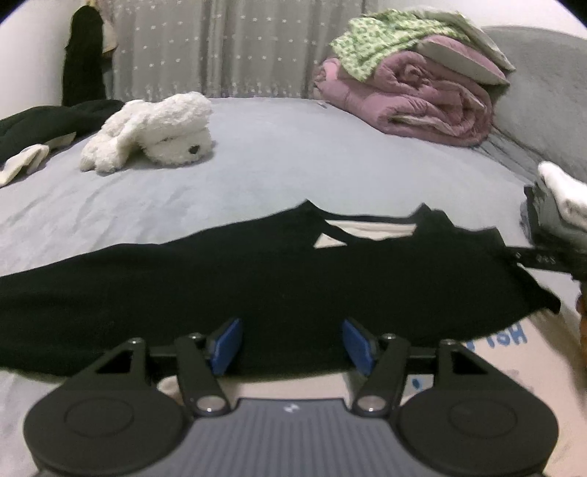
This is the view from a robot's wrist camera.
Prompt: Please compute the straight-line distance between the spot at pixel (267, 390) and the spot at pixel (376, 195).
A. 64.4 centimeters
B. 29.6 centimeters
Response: B

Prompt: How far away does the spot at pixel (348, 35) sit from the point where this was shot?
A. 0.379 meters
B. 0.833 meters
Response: B

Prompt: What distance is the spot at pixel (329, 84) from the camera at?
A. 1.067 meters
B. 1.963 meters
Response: A

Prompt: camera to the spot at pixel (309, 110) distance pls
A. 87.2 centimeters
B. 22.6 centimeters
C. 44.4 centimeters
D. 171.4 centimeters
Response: A

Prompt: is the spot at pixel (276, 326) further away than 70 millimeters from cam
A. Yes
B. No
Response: A

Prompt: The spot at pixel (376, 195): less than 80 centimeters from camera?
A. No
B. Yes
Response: B

